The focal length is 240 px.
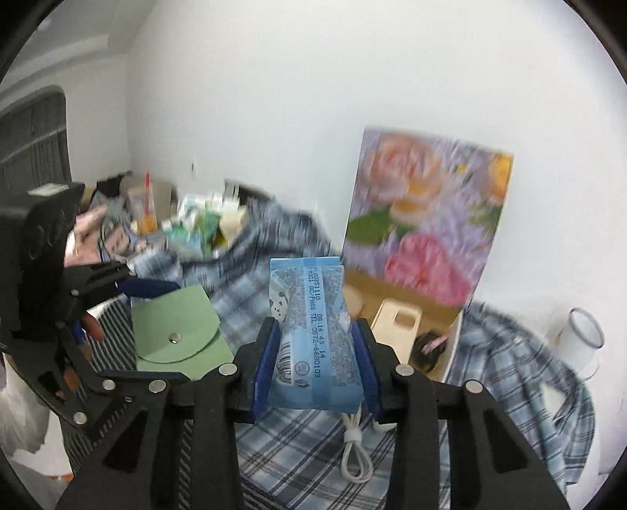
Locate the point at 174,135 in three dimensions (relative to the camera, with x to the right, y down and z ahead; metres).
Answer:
(-0.743, -0.682, 1.009)

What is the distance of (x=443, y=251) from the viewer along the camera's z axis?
1.252ft

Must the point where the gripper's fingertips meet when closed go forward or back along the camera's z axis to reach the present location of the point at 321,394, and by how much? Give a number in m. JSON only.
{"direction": "back", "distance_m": 0.049}

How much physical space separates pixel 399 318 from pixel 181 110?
4.153 feet

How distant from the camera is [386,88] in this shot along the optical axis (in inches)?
14.74

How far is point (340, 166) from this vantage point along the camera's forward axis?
518 mm

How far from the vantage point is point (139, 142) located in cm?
151.1

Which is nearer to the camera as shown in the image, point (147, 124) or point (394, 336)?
point (394, 336)

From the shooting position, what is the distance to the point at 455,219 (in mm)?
355

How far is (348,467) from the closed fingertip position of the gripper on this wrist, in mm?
189

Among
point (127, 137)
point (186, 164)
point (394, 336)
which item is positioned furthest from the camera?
point (127, 137)

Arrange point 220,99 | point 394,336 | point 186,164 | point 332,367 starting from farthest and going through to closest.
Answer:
point 186,164 > point 220,99 > point 394,336 > point 332,367

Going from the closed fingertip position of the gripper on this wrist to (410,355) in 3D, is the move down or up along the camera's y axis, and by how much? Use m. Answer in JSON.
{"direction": "down", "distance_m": 0.096}

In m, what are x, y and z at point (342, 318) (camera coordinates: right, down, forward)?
(0.012, 0.023, 0.095)

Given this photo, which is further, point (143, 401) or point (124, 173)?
point (124, 173)

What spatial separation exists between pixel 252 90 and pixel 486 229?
2.347ft

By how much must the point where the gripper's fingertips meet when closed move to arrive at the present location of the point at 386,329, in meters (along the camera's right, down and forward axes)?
(0.114, 0.069, 0.227)

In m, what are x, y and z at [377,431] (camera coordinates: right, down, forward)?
(0.074, 0.194, 0.218)

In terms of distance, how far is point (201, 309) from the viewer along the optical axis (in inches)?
6.18

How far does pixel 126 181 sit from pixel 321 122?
2410 millimetres

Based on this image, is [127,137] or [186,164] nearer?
[186,164]

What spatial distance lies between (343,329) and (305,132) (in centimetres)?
56.5

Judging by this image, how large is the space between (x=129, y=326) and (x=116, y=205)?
205.0 cm

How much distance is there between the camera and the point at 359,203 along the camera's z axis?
484mm

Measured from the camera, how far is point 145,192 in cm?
55.8

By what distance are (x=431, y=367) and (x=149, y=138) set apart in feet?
6.662

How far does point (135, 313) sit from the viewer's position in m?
0.153
